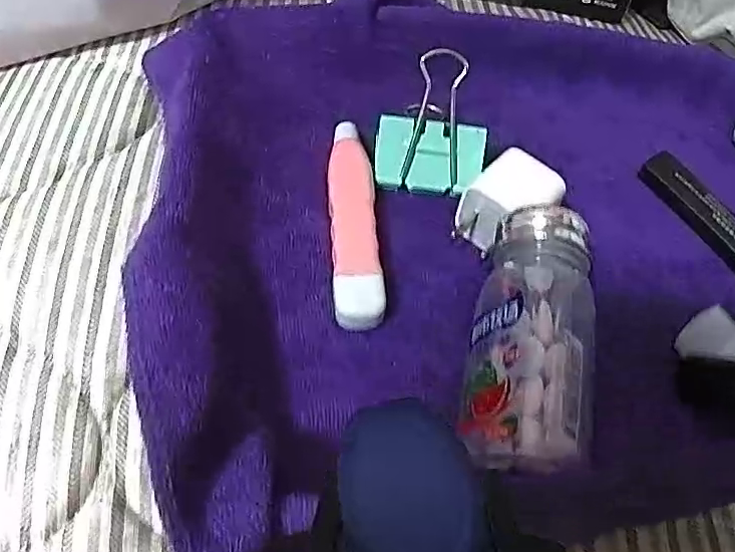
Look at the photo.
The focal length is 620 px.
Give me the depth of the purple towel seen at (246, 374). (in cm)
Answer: 16.8 centimetres.
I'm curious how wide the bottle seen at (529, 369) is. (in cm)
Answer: 3.6 centimetres.
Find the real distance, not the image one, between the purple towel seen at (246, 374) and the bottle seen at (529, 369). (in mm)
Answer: 78 millimetres.
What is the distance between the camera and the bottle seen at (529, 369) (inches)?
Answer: 6.3 inches.
